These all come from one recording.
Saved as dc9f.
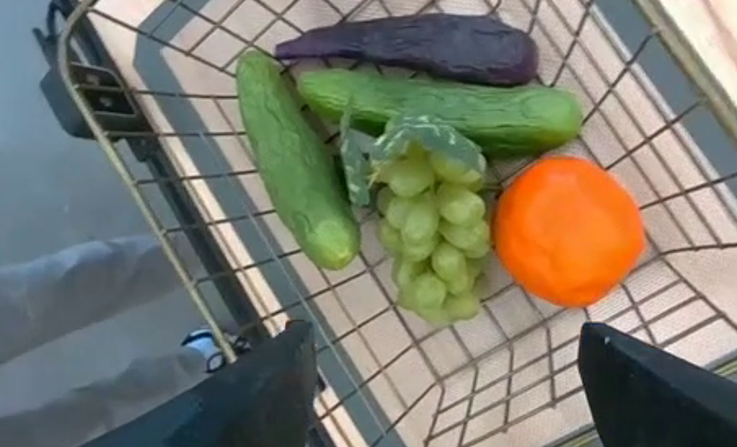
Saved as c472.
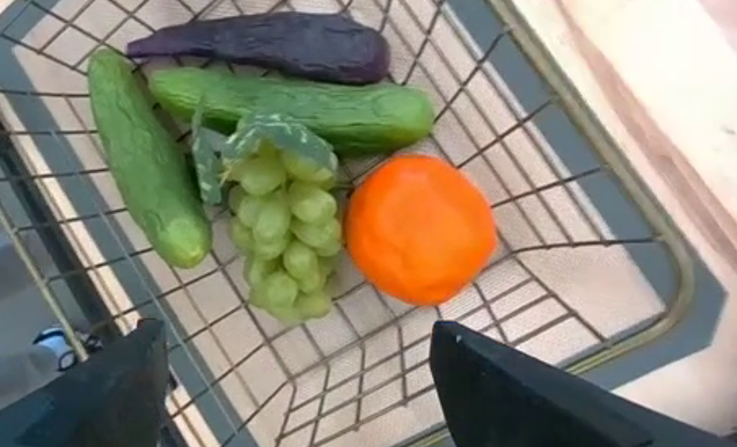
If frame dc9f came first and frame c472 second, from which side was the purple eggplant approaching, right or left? right
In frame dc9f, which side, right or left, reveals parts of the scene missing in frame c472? left
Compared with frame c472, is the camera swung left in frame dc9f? yes
